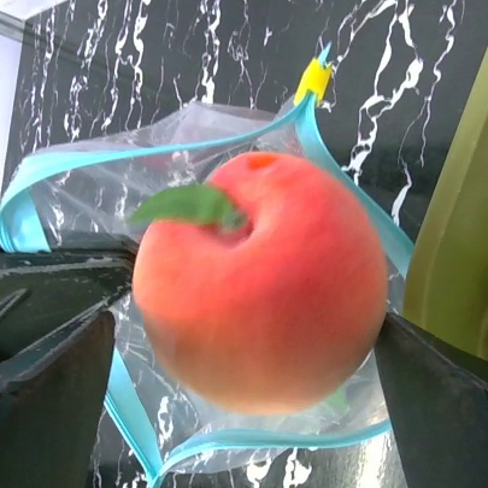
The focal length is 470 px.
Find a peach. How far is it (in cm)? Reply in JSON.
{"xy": [262, 315], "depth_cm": 10.6}
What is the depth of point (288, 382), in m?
0.111
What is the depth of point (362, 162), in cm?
36.3
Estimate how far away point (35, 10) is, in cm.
79.3
